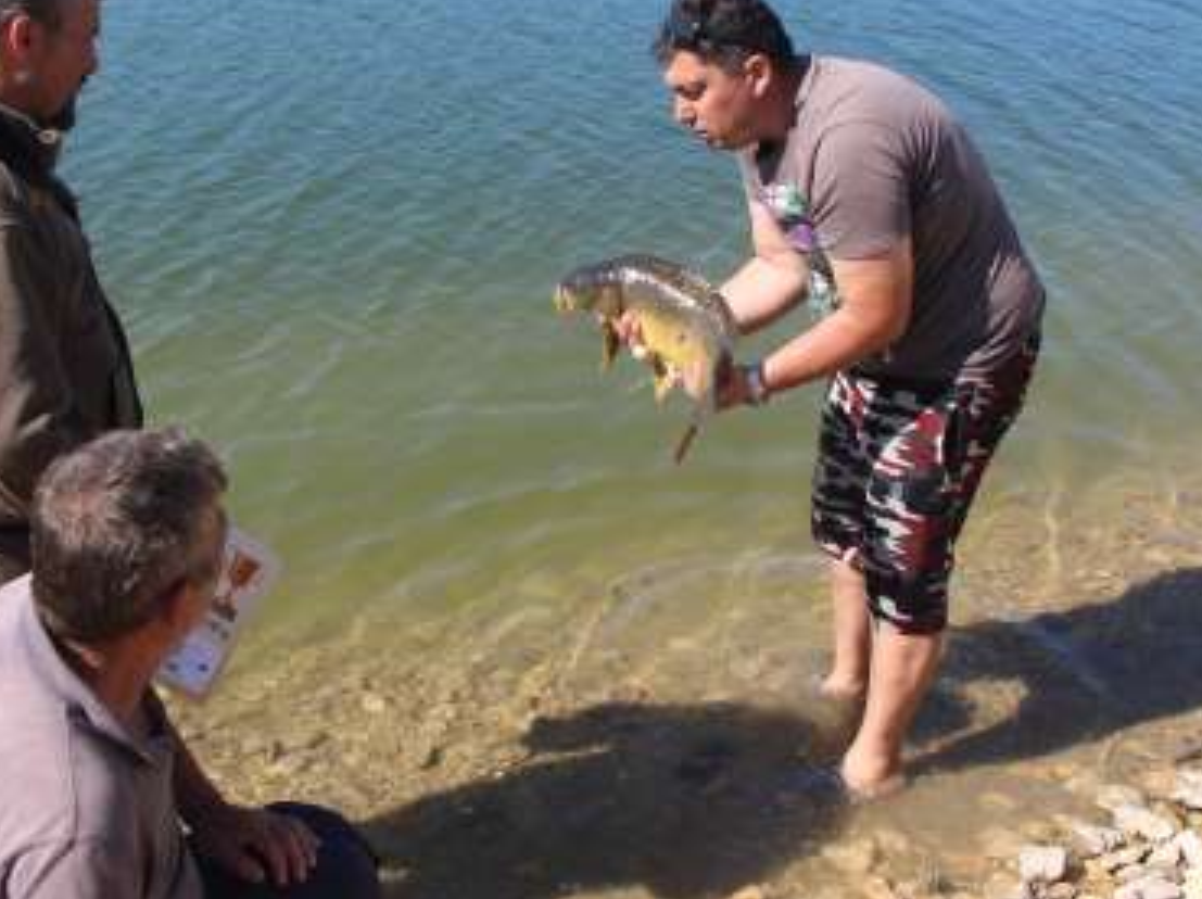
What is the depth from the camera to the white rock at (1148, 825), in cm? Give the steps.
Edges: (1112, 817), (1179, 829)
Actual span across the line of sight: about 24.6 cm
Span in pixels = sqrt((1179 - 1112)^2 + (829 - 817)^2) = 68 px
Focal length: about 1560 px
Depth = focal length * actual span / span in pixels = 1560 * 24.6 / 68 = 564.4 cm
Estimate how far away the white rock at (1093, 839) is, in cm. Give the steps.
Edges: (1068, 830), (1124, 840)
Actual span across the line of sight: about 20.3 cm
Span in pixels = sqrt((1124 - 1068)^2 + (840 - 830)^2) = 57 px
Depth = focal length * actual span / span in pixels = 1560 * 20.3 / 57 = 555.6 cm
